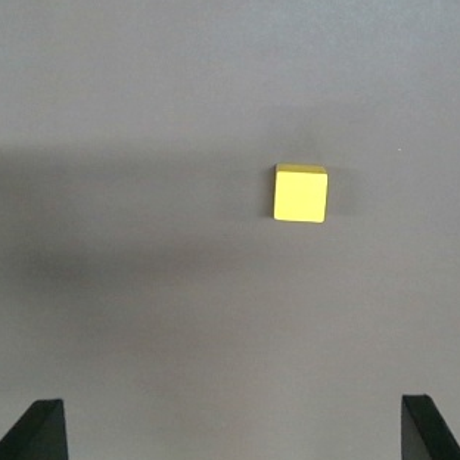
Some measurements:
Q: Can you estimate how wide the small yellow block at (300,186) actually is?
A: Roughly 1.9 inches.
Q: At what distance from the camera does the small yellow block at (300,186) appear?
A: Roughly 21.8 inches.
